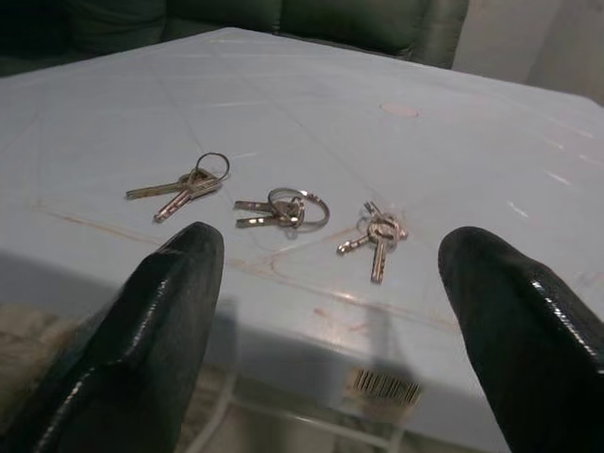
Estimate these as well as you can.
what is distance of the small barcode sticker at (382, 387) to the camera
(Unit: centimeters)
Maybe 17.1 centimeters.
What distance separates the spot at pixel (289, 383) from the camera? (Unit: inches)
The spot at pixel (289, 383) sits about 7.1 inches away.
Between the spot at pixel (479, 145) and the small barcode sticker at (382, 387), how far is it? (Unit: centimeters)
My estimate is 33.5 centimeters.
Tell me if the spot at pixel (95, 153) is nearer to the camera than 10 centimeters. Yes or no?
No.
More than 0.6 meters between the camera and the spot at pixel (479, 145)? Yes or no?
No.
